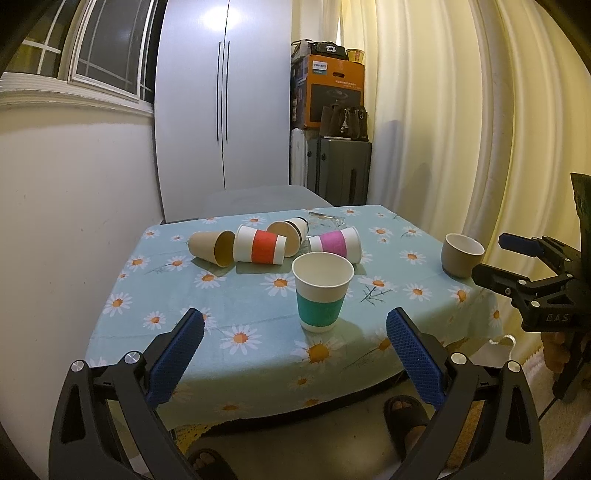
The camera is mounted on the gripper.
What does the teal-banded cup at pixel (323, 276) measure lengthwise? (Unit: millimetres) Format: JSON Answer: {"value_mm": 103}
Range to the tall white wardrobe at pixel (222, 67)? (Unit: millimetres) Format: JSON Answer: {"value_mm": 1169}
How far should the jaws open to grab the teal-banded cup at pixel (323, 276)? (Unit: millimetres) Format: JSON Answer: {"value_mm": 61}
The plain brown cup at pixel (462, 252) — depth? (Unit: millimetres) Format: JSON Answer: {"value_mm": 361}
